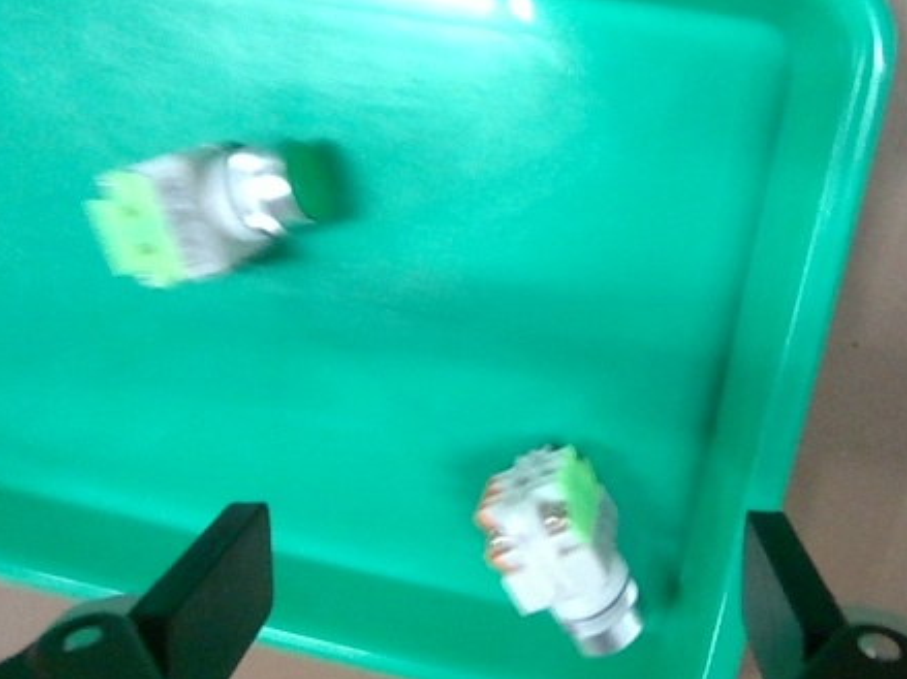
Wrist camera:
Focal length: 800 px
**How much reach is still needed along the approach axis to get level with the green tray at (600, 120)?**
The green tray at (600, 120): 0.084 m.

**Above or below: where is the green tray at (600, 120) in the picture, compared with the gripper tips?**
The green tray at (600, 120) appears above the gripper tips in the picture.

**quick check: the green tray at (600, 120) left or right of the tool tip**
My answer: right.

